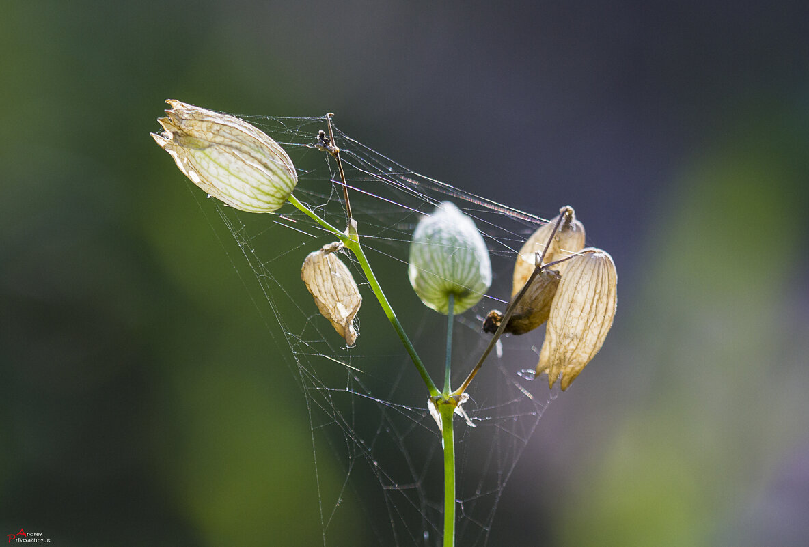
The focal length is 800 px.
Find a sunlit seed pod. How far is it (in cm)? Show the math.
Location: (227, 158)
Opposite edges: (158, 119), (289, 194)
Size in the image = sqrt((289 - 158)**2 + (194 - 119)**2) = 151 px
True size ~ 1.6 cm
Depth = focal length * true size / size in the image = 800 * 1.6 / 151 = 8.5 cm
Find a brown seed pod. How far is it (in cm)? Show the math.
Location: (579, 316)
Opposite edges: (552, 387), (600, 250)
Size in the image = sqrt((600 - 552)**2 + (387 - 250)**2) = 145 px
True size ~ 1.5 cm
Depth = focal length * true size / size in the image = 800 * 1.5 / 145 = 8.3 cm
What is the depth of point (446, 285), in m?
0.091
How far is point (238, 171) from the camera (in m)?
0.082
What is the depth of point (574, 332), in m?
0.086
